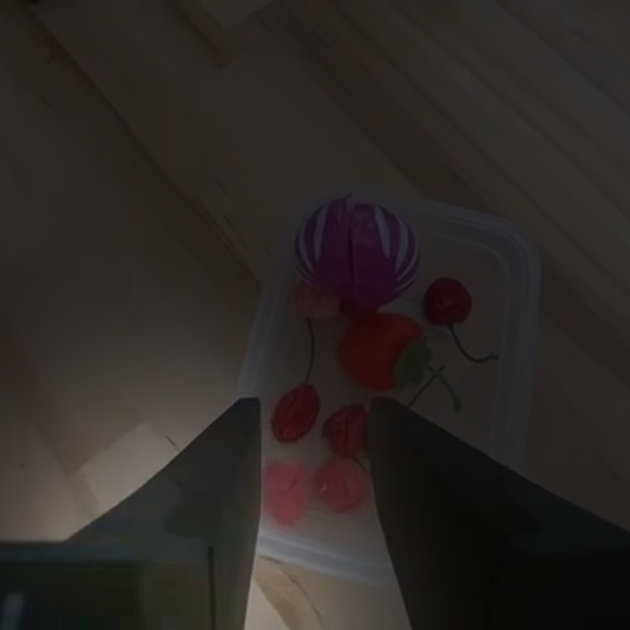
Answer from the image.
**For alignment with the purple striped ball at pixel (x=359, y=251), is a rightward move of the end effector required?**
yes

